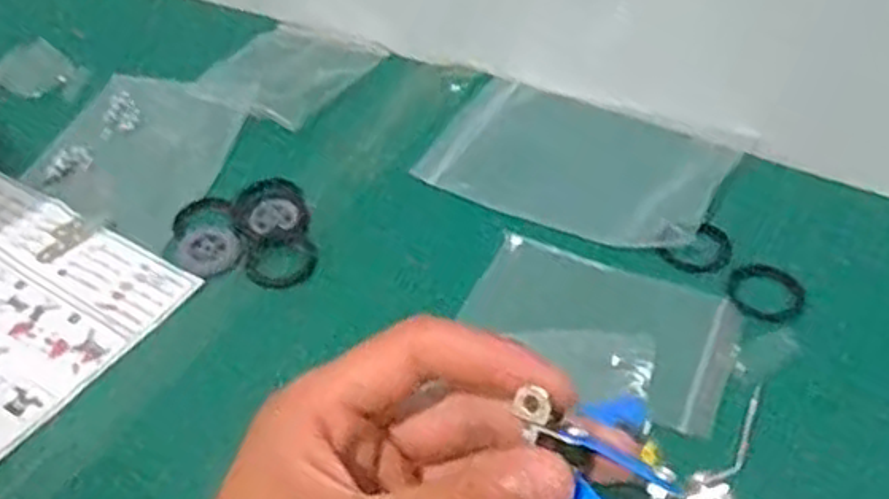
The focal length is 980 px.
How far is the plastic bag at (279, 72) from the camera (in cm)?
65.8
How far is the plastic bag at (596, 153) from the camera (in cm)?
56.9
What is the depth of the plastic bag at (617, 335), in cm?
47.4
